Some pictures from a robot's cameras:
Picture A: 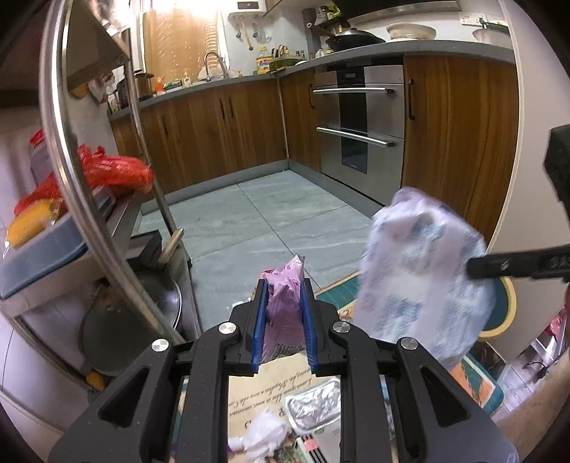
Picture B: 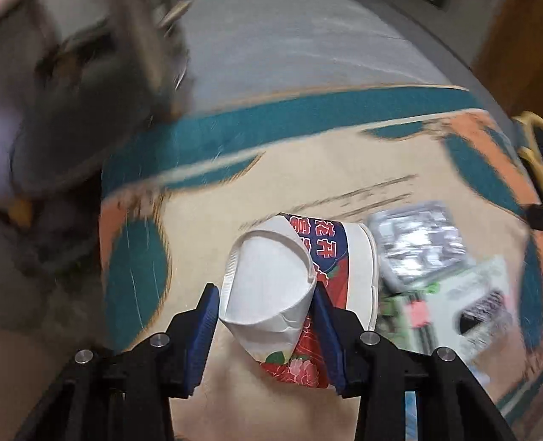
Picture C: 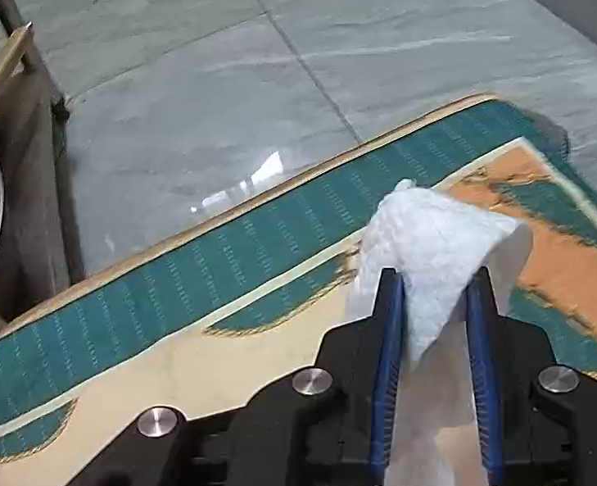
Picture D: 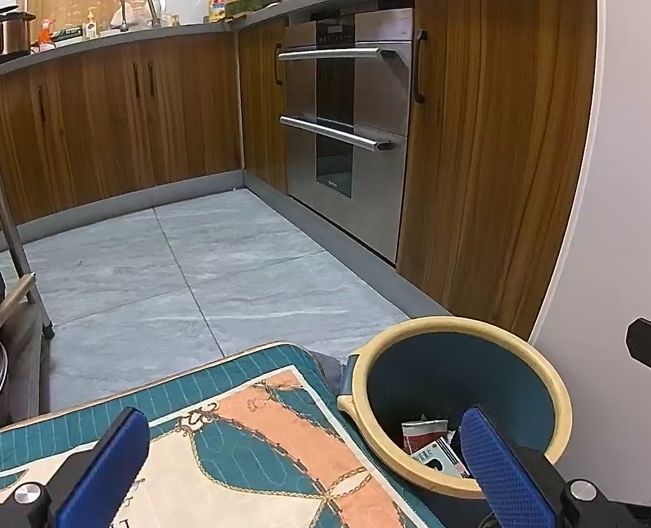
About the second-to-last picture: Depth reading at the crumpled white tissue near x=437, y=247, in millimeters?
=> 117 mm
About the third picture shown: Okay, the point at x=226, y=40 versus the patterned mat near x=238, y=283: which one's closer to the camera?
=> the patterned mat near x=238, y=283
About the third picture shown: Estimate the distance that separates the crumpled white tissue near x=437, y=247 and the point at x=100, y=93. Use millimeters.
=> 848 mm
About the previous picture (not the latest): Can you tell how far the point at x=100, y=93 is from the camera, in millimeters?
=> 825 mm
